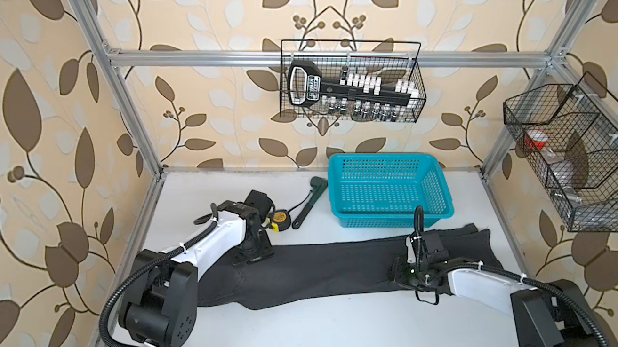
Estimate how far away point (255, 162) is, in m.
1.242
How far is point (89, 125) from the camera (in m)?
0.885
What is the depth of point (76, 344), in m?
0.849
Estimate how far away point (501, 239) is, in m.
1.053
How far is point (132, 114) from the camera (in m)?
1.067
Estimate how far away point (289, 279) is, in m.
0.934
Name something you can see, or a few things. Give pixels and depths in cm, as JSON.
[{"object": "black socket set holder", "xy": [342, 94], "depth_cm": 87.2}, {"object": "side black wire basket", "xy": [599, 169], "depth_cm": 75.0}, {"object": "red white item in basket", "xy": [538, 142], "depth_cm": 82.3}, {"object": "rear black wire basket", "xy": [326, 79], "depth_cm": 85.9}, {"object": "dark green handled tool", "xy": [318, 184], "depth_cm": 116.8}]
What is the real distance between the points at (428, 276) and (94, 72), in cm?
97.8
